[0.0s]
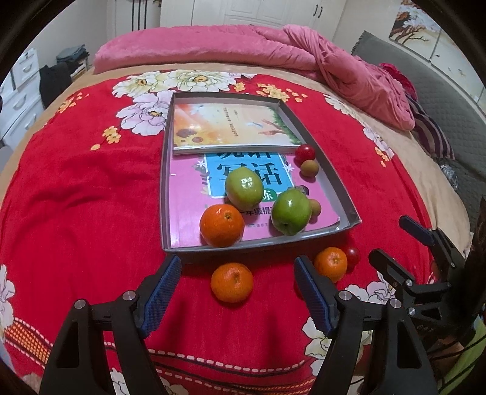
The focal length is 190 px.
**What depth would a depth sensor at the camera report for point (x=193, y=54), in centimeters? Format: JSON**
{"result_cm": 48}

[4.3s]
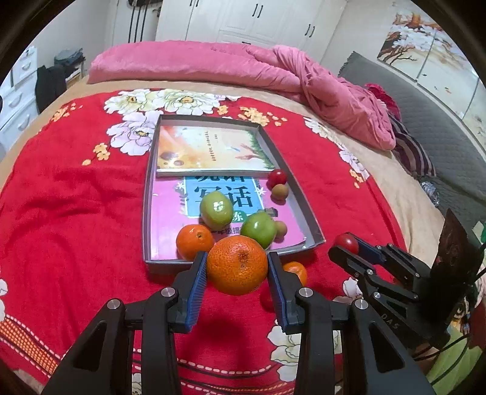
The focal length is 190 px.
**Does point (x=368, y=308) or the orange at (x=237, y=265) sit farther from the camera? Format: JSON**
{"result": "orange at (x=237, y=265)"}

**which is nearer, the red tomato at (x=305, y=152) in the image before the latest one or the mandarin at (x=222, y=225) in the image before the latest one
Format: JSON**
{"result": "mandarin"}

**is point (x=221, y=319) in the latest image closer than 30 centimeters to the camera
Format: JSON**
{"result": true}

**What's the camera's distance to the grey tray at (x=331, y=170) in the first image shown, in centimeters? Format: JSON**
{"result_cm": 25}

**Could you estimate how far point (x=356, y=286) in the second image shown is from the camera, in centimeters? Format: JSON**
{"result_cm": 23}

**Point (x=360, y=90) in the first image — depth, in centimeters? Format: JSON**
{"result_cm": 48}

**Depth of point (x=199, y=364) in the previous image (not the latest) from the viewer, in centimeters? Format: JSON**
{"result_cm": 12}

